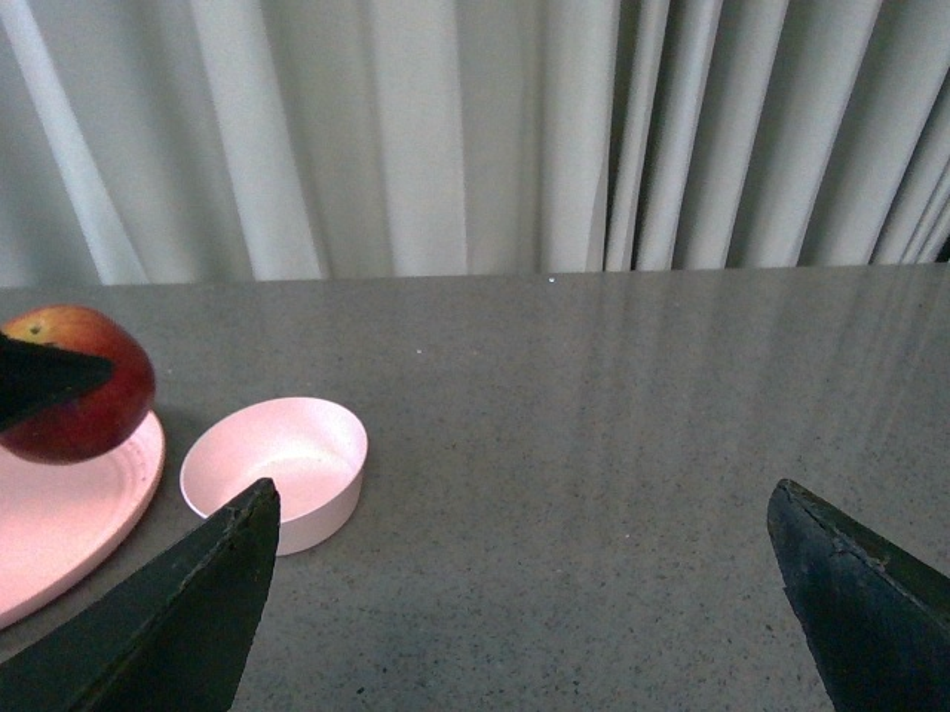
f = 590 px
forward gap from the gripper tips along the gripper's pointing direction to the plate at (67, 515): 21.3 cm
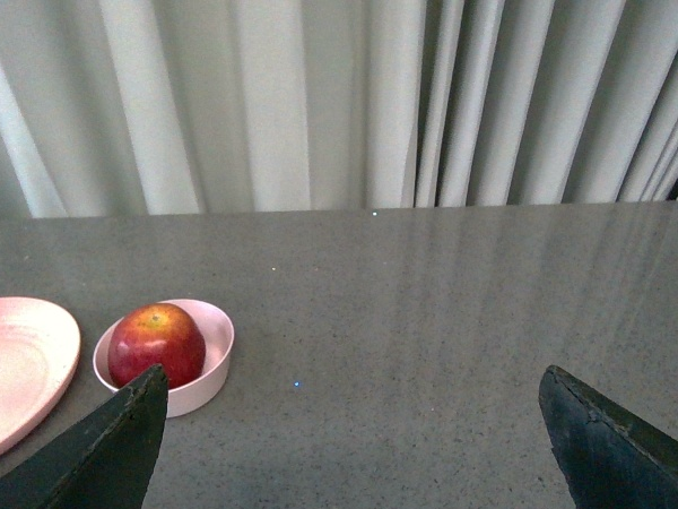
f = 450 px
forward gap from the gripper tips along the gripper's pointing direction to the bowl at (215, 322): 26.8 cm
